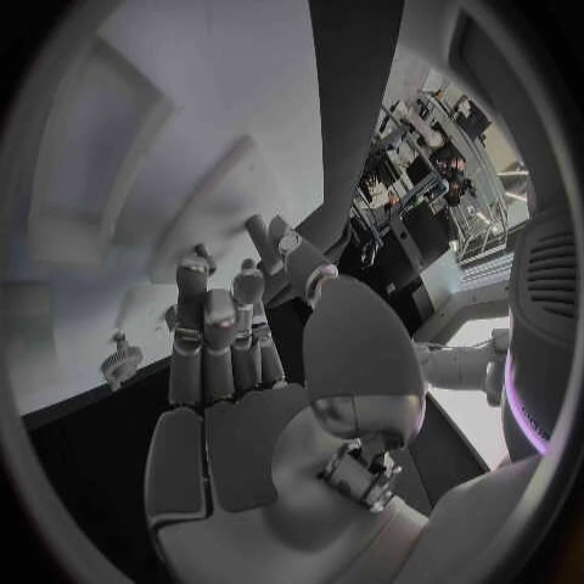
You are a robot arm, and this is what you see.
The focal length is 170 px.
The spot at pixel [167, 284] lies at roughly 12.5 cm from the camera.
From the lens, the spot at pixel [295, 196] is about 16.4 cm away.
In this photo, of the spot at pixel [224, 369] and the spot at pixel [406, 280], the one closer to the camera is the spot at pixel [224, 369].
